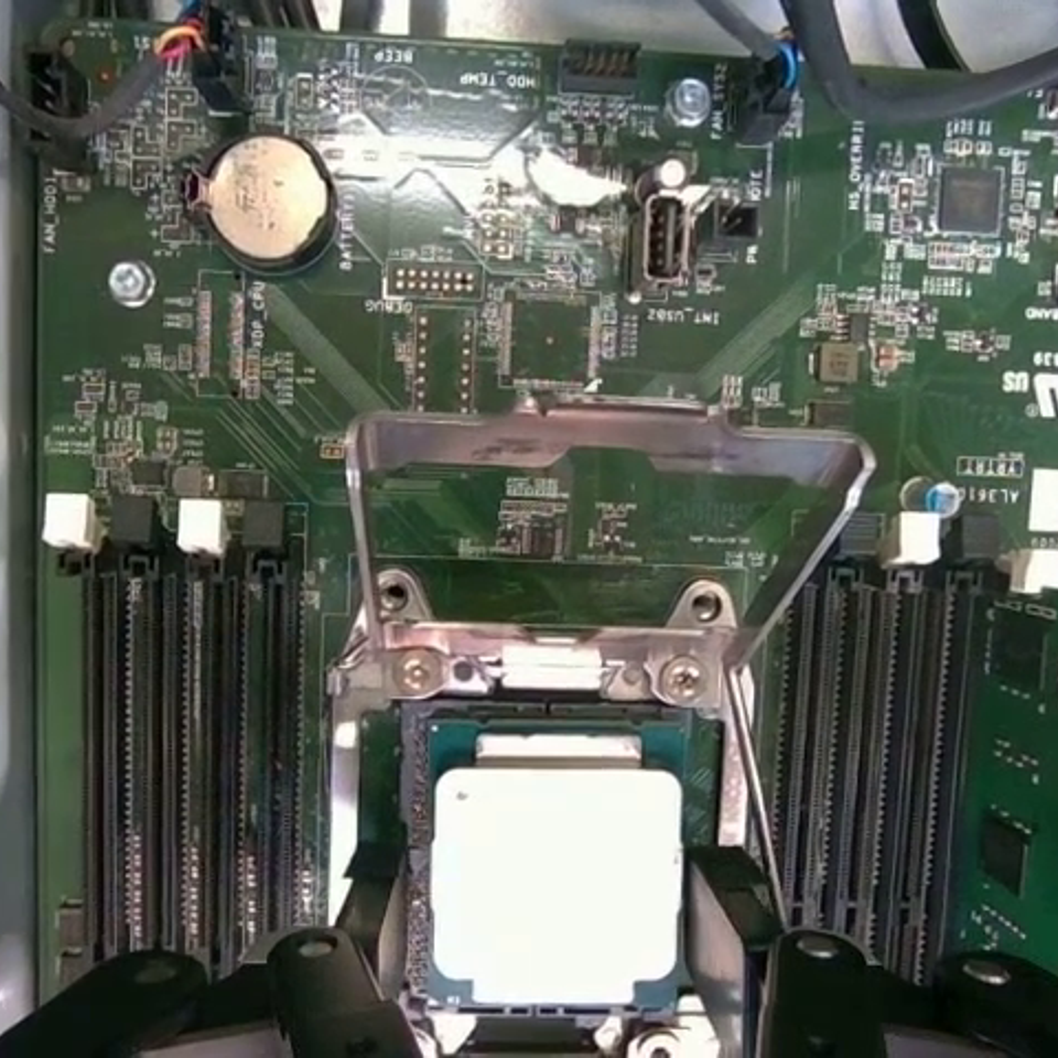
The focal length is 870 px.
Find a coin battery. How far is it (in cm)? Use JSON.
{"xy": [270, 195], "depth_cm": 14.5}
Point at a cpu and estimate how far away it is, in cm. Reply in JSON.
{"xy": [556, 880], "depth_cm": 14.9}
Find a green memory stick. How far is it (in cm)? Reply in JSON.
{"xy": [1037, 770], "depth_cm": 14.1}
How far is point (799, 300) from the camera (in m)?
0.156
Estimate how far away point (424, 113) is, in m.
0.150
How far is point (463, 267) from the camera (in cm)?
15.3
